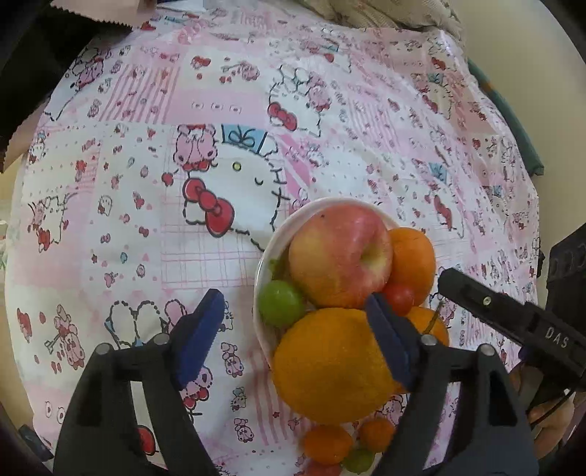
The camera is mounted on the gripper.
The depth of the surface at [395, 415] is 18.6 centimeters.
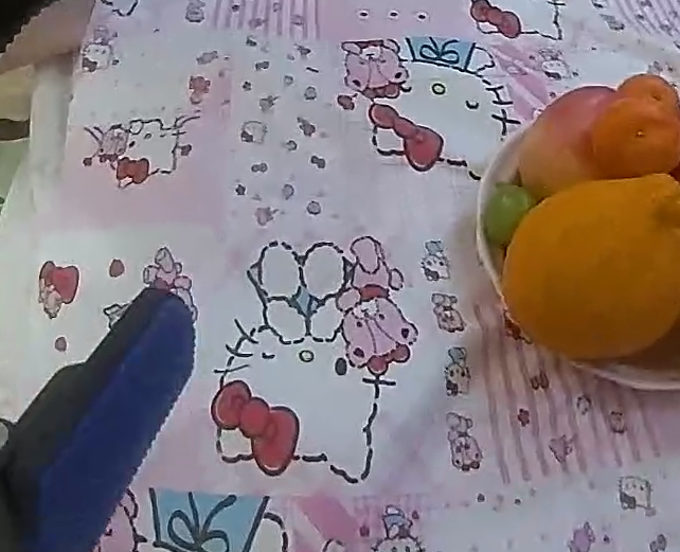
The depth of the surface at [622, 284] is 25.7 centimeters.
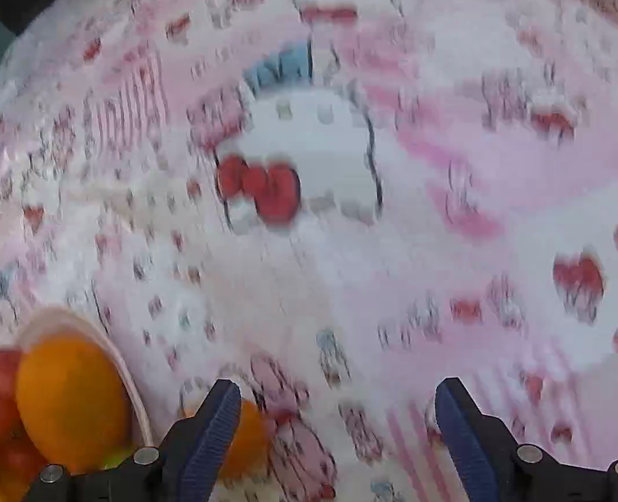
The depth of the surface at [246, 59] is 22.7 centimeters.
